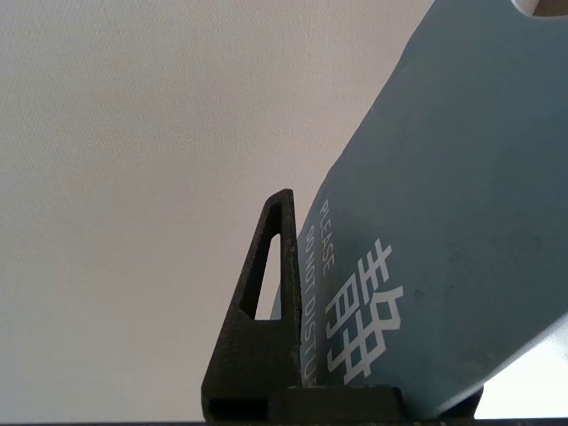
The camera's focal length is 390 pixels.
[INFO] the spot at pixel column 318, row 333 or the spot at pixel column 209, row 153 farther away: spot at pixel column 209, row 153
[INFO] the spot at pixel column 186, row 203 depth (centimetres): 24.2
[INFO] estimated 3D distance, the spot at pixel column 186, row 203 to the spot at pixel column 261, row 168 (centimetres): 5.2
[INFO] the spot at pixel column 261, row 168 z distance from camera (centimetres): 24.3
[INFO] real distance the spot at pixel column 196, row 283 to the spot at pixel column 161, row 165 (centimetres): 9.5
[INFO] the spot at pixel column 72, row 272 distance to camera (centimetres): 24.9
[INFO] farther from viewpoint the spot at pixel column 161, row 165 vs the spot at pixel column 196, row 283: spot at pixel column 196, row 283
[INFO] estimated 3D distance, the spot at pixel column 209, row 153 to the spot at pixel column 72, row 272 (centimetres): 12.0
